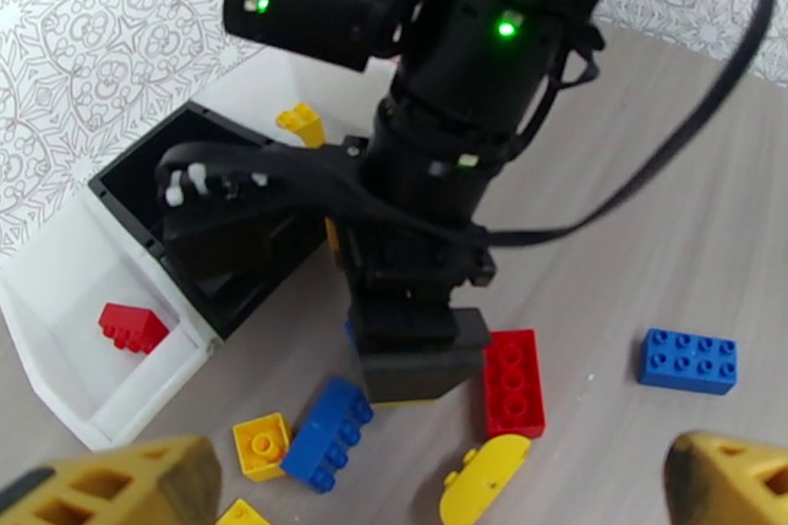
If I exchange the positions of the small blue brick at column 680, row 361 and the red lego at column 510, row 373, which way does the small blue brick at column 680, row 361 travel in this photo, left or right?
Left.
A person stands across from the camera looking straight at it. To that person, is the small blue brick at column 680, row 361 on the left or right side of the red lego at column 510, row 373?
Left.
